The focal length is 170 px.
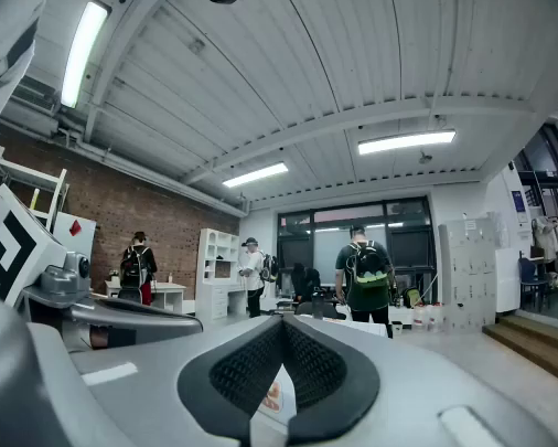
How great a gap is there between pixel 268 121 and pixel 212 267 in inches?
124.15

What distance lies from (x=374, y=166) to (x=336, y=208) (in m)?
1.383

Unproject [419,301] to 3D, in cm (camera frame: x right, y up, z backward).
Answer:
(252.6, -138.3, -225.0)

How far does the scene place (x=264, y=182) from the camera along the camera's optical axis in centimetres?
362.2

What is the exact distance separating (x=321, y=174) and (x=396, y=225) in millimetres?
1902

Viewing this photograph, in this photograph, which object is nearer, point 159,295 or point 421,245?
point 159,295

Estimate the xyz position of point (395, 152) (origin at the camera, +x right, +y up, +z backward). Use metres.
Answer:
(1.886, 1.177, -2.282)

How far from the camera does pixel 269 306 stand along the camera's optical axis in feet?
12.552

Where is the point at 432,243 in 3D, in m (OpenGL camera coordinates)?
(2.995, -0.353, -2.519)

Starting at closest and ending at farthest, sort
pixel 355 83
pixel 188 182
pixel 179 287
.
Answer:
pixel 355 83 < pixel 179 287 < pixel 188 182

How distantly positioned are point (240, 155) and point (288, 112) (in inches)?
37.97

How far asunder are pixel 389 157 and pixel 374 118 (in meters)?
1.199

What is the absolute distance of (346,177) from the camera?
125.84 inches

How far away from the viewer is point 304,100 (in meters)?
1.705

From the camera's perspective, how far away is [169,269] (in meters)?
2.963

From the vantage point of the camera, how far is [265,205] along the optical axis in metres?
4.472

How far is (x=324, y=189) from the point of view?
3687 mm

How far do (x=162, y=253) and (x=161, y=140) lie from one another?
207.3 centimetres

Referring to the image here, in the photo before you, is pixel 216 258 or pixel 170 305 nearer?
pixel 170 305

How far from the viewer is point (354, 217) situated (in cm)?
358.4

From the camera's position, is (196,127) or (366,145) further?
(196,127)

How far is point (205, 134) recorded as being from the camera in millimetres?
2262

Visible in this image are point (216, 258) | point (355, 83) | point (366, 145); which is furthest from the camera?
point (216, 258)
